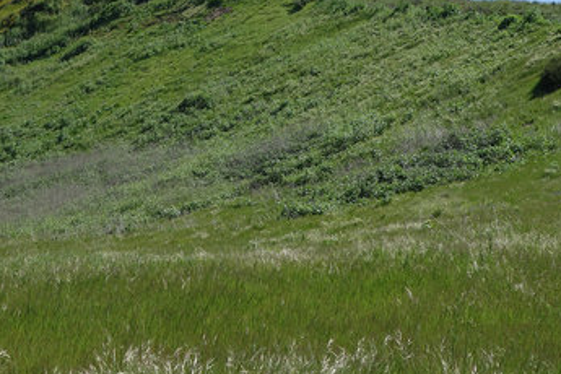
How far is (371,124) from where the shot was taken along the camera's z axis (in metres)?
33.9

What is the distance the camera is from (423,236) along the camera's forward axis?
13.6 metres

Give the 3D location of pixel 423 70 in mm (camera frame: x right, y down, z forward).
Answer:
(7702, -6381, 38581)

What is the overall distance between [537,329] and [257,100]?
40674 millimetres

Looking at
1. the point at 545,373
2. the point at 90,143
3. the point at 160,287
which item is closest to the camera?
the point at 545,373

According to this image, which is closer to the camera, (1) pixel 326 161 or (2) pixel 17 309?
(2) pixel 17 309

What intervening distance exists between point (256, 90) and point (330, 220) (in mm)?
23517

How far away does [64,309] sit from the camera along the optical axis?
5.23 metres

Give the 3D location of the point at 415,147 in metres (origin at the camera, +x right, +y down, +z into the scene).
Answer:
(5.52, -1.73, 29.83)

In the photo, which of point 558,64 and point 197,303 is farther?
point 558,64

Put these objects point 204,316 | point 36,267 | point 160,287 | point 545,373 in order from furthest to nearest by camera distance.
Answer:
1. point 36,267
2. point 160,287
3. point 204,316
4. point 545,373

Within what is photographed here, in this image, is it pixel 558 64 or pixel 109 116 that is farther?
pixel 109 116

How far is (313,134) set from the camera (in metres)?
35.8

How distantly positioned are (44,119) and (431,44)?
31.3 m

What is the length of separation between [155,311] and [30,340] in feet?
3.64

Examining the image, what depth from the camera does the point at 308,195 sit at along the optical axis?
28.4 meters

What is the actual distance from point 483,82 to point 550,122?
6847 mm

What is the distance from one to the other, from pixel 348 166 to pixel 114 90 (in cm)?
3241

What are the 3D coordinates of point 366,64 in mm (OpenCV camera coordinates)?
(5238, -7583, 43192)

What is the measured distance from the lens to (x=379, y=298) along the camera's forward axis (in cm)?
601

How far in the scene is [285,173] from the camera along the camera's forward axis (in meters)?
32.0

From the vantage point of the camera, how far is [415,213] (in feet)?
74.4

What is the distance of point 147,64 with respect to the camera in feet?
198
